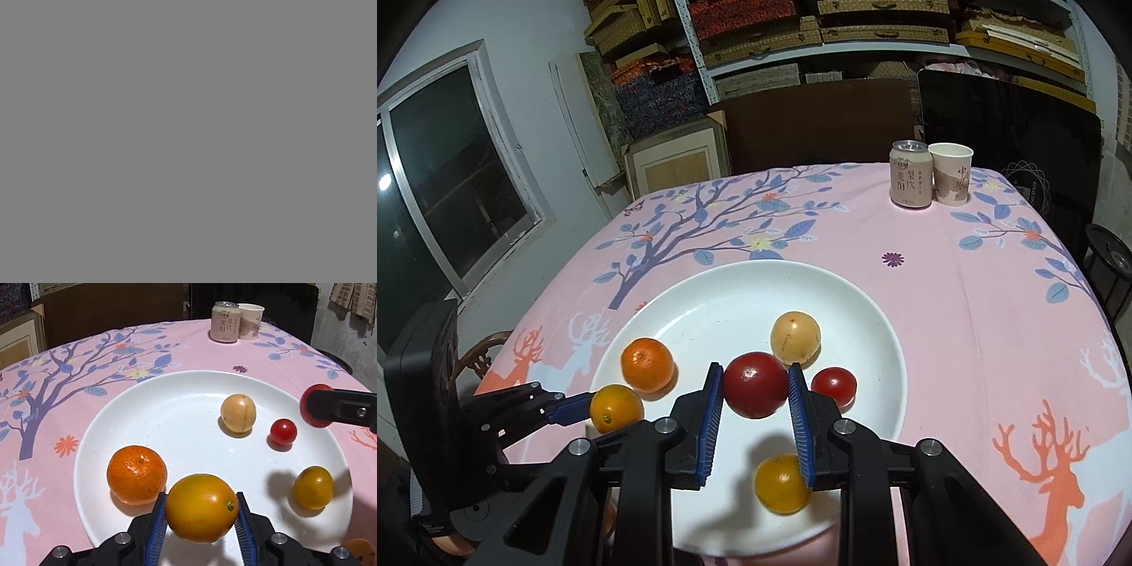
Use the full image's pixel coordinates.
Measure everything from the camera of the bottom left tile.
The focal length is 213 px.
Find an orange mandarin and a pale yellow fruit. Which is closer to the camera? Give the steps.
Orange mandarin: pixel (136, 474), depth: about 14.5 cm
Pale yellow fruit: pixel (237, 413), depth: about 21.4 cm
Compare the depths: 14.5 < 21.4
Answer: orange mandarin
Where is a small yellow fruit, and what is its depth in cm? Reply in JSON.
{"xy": [313, 487], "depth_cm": 15.4}
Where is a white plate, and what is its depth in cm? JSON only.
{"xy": [168, 412], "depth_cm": 24.5}
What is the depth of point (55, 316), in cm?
82.0
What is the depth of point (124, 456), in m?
0.149
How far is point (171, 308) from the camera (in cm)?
106.9
